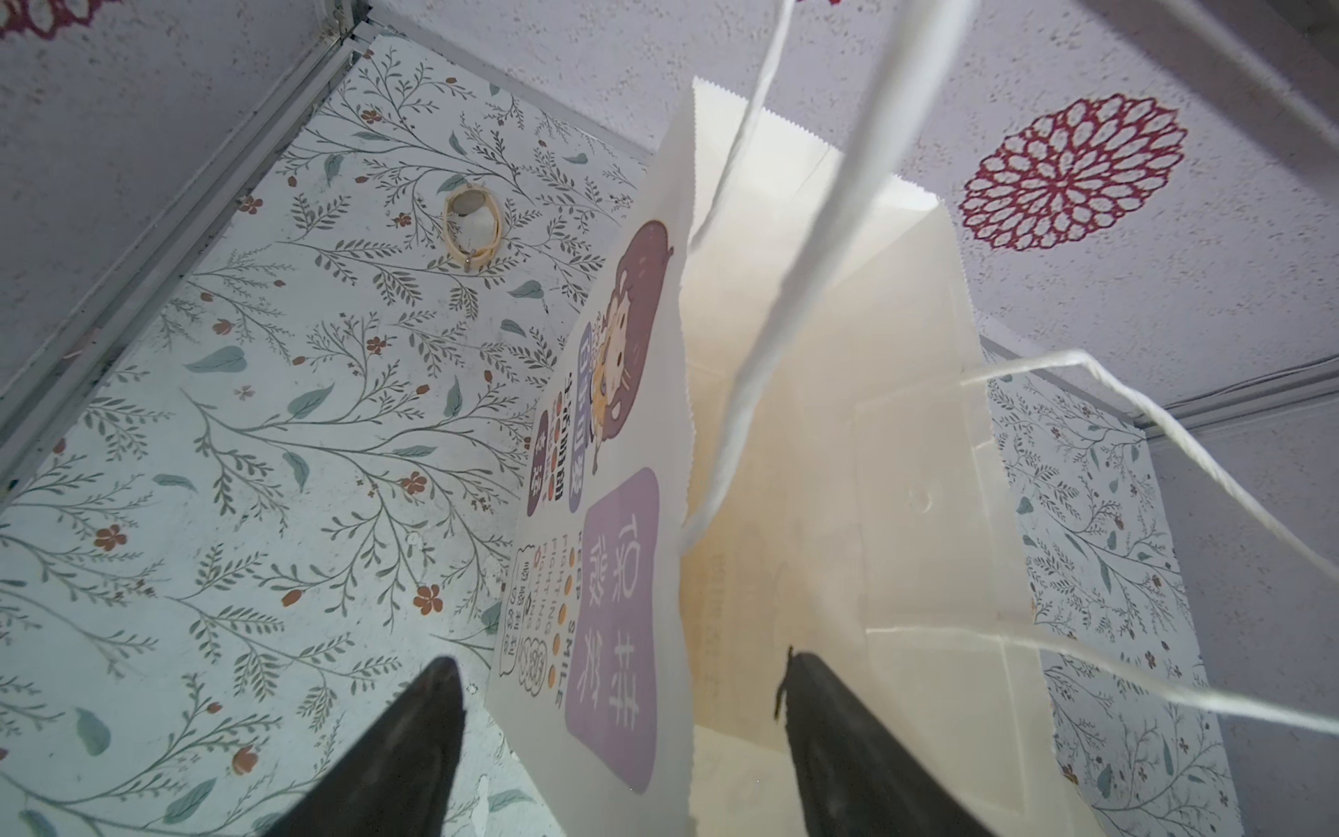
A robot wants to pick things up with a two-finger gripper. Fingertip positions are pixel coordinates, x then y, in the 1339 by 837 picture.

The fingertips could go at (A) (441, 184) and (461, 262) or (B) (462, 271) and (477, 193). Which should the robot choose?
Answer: B

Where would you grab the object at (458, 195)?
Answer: [[429, 226], [512, 236]]

